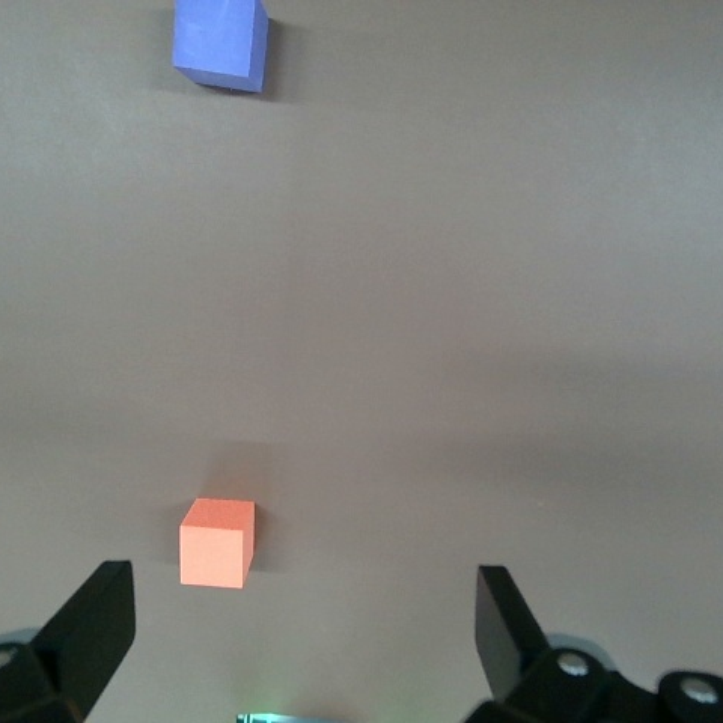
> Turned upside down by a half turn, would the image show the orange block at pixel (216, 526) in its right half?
yes
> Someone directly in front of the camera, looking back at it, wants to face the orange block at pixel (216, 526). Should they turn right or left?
right
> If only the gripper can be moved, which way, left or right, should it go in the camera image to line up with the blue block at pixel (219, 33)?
left
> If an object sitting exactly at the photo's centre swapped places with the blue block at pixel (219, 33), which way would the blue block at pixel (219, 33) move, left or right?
right
